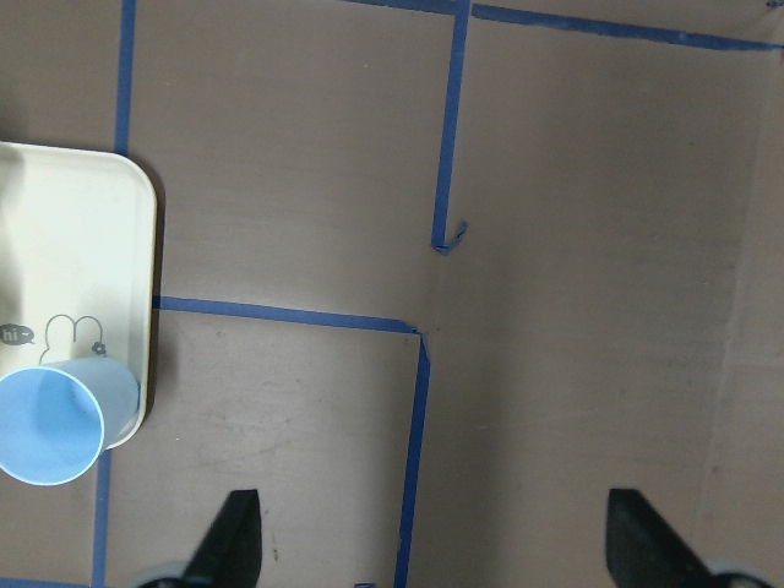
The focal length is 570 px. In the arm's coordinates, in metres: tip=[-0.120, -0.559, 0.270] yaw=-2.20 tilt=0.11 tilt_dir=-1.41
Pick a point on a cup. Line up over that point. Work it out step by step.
Cup: pixel (66, 409)
Spot straight below the gripper: (385, 359)
Gap right in the picture ≈ -0.239 m
Gap up in the picture ≈ -0.030 m
Picture right, in the arm's axes = (cos(yaw), sin(yaw)) = (cos(-2.20), sin(-2.20)) = (-0.589, -0.808)
Picture up, in the arm's axes = (-sin(yaw), cos(yaw)) = (0.808, -0.589)
Move = gap right · picture right + gap up · picture up = -0.239 · (-0.589, -0.808) + (-0.030) · (0.808, -0.589) = (0.117, 0.211) m
Target = tip + move = (-0.120, -0.559) + (0.117, 0.211) = (-0.003, -0.348) m
Length of the move = √(0.117² + 0.211²) = 0.241 m
Lined up before moving (within 0.02 m)? 0.241 ≥ 0.02, so no
